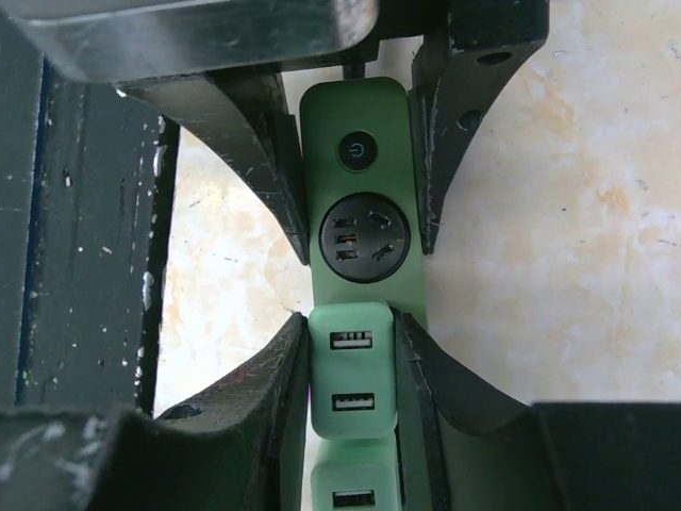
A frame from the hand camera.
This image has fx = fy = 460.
Along the camera's viewing axis, the surface at (480, 63) is 10 cm out.
In the comparison between the surface at (451, 122) and the surface at (324, 231), the closer to the camera is the surface at (451, 122).
The surface at (376, 47) appears at a camera distance of 16 cm.
The distance separating the surface at (451, 122) and the surface at (597, 98) is roughly 12 cm.
Looking through the camera, the surface at (597, 180) is about 20 cm away.
The surface at (493, 169) lies at roughly 21 cm from the camera.
The distance from the camera to the surface at (597, 98) is 20 cm.
